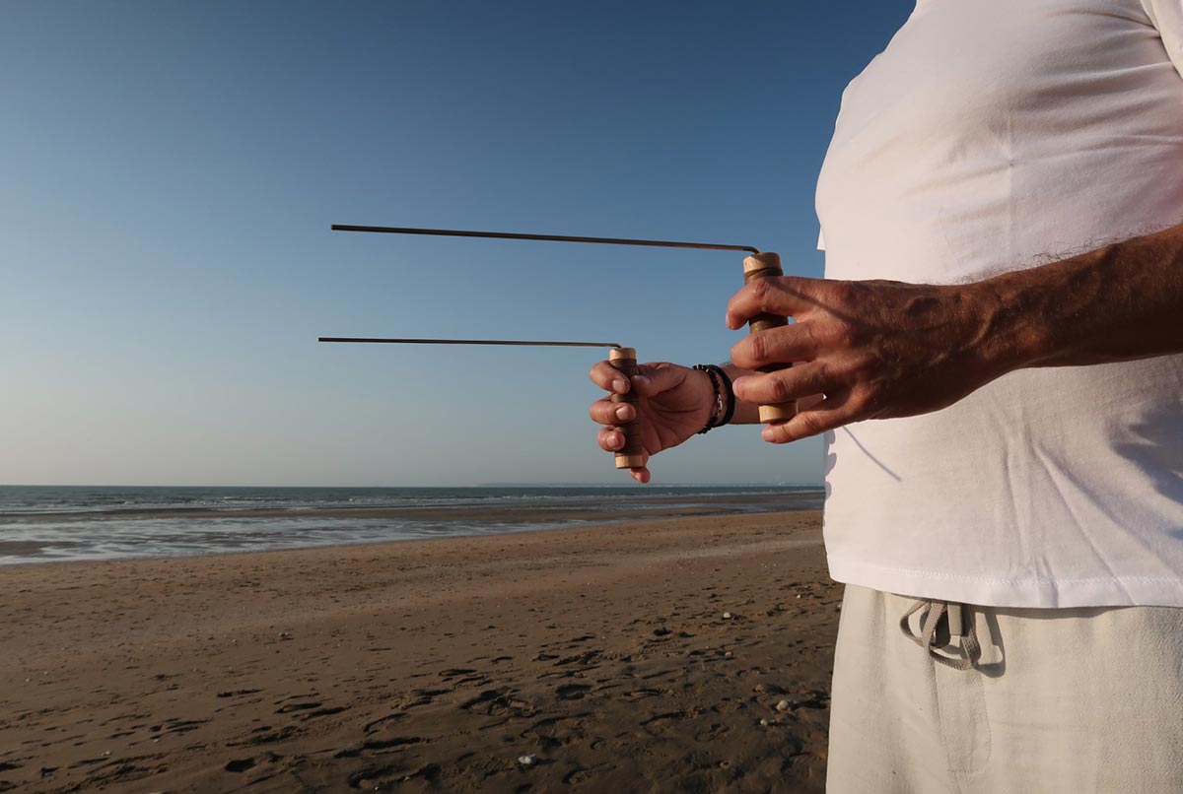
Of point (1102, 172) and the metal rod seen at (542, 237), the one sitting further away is the metal rod seen at (542, 237).
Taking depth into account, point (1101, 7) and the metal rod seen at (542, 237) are 33.4 cm apart.
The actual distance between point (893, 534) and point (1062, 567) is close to 7.9 cm.
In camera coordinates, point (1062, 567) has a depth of 35.0 cm.
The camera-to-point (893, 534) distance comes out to 41.3 cm.
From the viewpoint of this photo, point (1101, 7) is 36.7 cm away.
